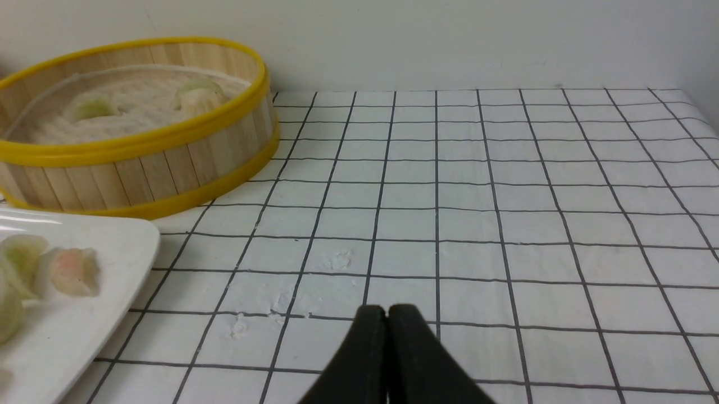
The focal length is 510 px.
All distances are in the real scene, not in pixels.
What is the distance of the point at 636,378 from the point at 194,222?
327mm

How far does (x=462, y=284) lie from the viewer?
1.115 ft

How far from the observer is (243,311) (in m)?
0.330

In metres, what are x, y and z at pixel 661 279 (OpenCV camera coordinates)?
(0.191, 0.045, 0.335)

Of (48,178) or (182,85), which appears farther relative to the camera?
(182,85)

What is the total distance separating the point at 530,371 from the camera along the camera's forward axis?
28.2 centimetres

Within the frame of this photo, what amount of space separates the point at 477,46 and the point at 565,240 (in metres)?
0.290

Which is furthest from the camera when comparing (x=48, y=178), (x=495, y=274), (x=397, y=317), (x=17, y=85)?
(x=17, y=85)

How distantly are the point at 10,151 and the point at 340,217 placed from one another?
0.251 m

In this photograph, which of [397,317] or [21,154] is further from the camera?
[21,154]

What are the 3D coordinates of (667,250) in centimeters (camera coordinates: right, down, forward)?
(20.7, 2.8, 35.8)

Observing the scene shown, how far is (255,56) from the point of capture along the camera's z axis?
520mm

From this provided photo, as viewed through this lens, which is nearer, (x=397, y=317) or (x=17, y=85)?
(x=397, y=317)

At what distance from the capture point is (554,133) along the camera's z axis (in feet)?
1.661

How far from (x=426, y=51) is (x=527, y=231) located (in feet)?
0.935

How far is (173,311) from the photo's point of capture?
0.333 m

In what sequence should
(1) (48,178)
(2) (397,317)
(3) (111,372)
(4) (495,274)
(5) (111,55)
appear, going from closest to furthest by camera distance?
(2) (397,317), (3) (111,372), (4) (495,274), (1) (48,178), (5) (111,55)

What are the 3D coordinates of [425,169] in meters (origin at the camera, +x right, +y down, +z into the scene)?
(0.050, -0.038, 0.464)

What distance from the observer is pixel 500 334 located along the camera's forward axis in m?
0.304

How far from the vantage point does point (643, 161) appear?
45.6cm

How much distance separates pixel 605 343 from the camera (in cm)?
29.5

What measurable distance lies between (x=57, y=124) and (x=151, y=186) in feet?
0.618

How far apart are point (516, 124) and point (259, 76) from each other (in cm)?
26.2
